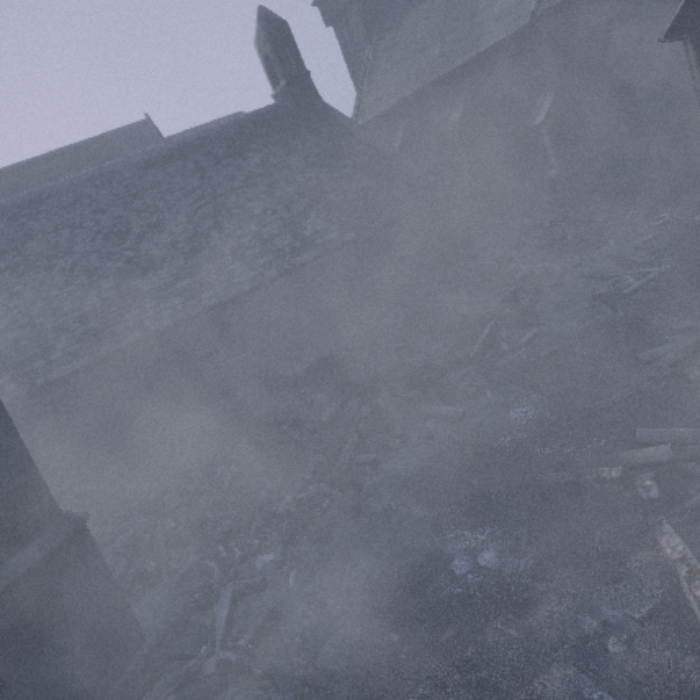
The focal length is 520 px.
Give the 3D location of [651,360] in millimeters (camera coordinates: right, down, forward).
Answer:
(4613, 89, 8686)

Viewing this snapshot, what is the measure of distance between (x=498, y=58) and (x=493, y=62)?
0.98ft

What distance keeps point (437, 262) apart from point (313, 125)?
8.15m

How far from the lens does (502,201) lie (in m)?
22.8

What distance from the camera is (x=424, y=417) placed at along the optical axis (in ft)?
33.9

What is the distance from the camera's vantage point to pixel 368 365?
1311cm

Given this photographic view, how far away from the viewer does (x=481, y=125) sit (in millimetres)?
21568

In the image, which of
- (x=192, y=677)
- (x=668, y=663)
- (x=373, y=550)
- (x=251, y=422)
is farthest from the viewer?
(x=251, y=422)

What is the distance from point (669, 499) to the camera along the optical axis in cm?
620

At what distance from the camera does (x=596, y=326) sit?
10597 mm

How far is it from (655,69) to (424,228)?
8.15 m

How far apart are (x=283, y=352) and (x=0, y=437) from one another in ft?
38.1

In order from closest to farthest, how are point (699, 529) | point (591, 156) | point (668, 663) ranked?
point (668, 663) < point (699, 529) < point (591, 156)

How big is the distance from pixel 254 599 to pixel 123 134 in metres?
31.3

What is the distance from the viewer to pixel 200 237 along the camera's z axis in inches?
678

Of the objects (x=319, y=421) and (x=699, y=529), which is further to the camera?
(x=319, y=421)

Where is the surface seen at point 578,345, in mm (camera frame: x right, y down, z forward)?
(4062, -153, 9969)

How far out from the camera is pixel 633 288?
1151cm

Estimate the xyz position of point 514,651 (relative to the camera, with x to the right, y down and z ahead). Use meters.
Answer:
(1.50, 2.78, 5.45)

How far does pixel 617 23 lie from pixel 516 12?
12.1 feet

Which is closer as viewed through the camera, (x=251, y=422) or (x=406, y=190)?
(x=251, y=422)

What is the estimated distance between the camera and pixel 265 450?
11.0 m

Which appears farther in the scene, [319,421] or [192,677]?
[319,421]
